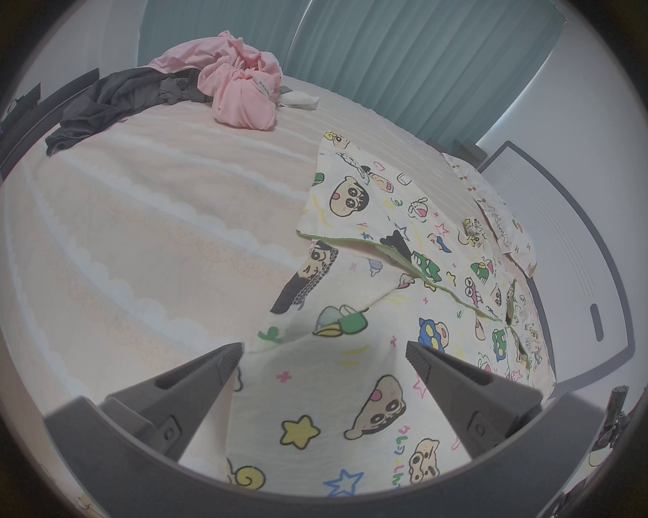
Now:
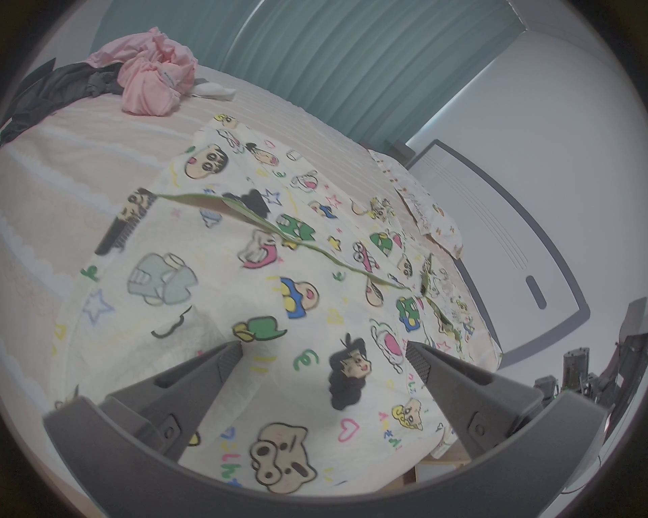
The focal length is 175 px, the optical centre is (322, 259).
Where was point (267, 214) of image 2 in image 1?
[411, 257]
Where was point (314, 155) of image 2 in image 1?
[408, 172]
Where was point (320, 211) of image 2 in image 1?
[438, 244]
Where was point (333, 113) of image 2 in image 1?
[401, 113]
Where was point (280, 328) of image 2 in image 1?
hidden
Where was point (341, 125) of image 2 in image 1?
[409, 125]
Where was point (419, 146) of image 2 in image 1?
[491, 147]
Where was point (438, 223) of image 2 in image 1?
[517, 241]
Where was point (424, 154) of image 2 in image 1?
[496, 157]
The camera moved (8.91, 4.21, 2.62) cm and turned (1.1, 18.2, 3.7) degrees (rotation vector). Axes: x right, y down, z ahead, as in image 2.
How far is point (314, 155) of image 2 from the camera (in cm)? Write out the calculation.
In image 1: (408, 172)
Lens distortion: too large to triangulate
Depth: about 39.2 cm
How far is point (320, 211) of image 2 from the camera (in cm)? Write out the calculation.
In image 1: (438, 244)
Lens distortion: too large to triangulate
Depth: about 23.9 cm
